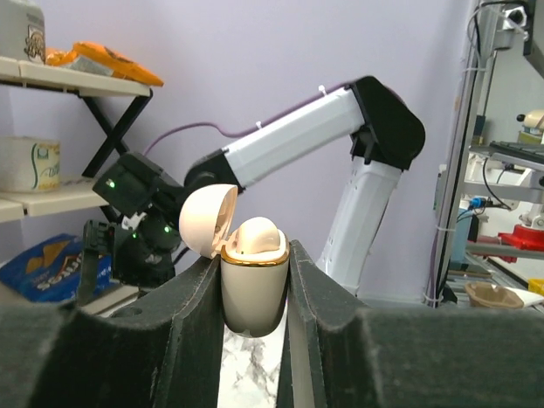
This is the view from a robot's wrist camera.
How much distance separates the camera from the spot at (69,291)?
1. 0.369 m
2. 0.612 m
2. 0.612 m
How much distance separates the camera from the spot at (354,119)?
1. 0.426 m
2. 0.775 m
1. 0.426 m
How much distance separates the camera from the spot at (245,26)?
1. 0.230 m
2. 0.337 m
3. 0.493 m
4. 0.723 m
4. 0.723 m
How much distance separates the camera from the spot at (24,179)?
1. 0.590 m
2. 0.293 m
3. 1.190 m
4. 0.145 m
1. 0.590 m
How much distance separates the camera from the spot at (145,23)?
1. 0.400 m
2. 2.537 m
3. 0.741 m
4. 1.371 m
3. 0.741 m
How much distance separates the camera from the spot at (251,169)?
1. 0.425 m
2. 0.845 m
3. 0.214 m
1. 0.425 m
